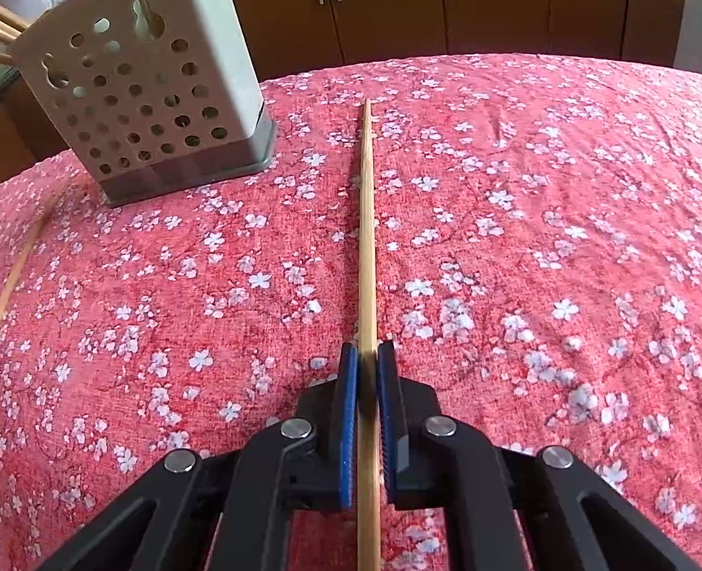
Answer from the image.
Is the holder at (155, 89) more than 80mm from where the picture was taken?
Yes.
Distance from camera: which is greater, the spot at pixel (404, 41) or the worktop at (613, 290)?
The farther one is the spot at pixel (404, 41).
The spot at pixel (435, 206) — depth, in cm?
Looks like 17.2cm.
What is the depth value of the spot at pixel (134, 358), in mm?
Looks like 152mm.
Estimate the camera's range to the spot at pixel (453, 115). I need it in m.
Approximately 0.216m.
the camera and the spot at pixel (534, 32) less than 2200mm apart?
Yes.
